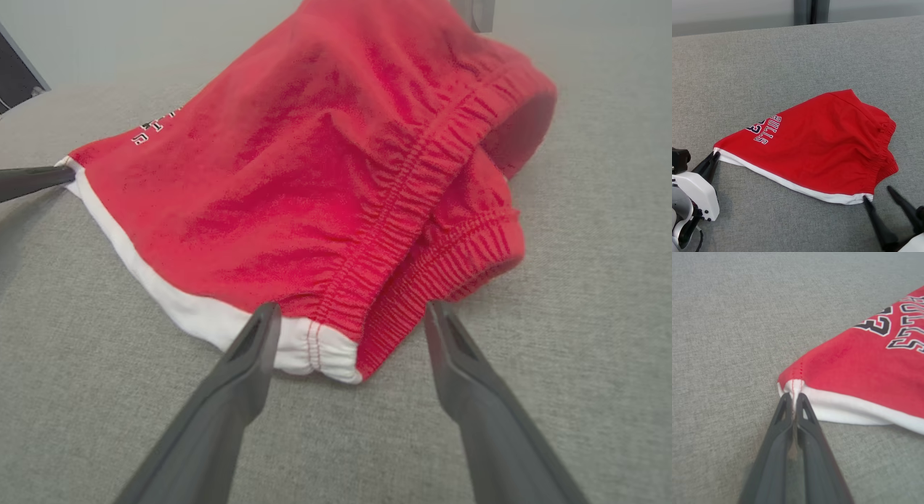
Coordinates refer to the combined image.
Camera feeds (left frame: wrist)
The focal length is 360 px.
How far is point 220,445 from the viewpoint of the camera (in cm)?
6.5

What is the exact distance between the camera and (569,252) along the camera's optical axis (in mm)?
146

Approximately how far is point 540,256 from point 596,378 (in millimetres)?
53

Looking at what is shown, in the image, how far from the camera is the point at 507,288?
0.465 feet

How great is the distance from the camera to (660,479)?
0.095 metres

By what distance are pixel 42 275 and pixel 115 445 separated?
0.414 feet

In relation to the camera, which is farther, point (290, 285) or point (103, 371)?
point (103, 371)

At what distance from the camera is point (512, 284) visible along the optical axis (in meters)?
0.142

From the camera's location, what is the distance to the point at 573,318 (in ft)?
0.422

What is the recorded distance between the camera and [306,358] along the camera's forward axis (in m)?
0.128

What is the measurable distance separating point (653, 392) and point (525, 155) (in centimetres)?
10.3

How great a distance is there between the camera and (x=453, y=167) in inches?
4.63

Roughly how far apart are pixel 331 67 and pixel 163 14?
76.3 cm

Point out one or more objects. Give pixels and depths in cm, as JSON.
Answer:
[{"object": "elastic waistband", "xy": [407, 209], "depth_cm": 12.3}]

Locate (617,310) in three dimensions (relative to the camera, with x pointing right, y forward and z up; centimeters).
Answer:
(10.5, 12.7, -2.2)

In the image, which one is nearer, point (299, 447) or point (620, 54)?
point (299, 447)

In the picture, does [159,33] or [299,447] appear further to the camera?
[159,33]

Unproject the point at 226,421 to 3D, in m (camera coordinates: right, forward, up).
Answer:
(-0.022, 0.069, -0.034)
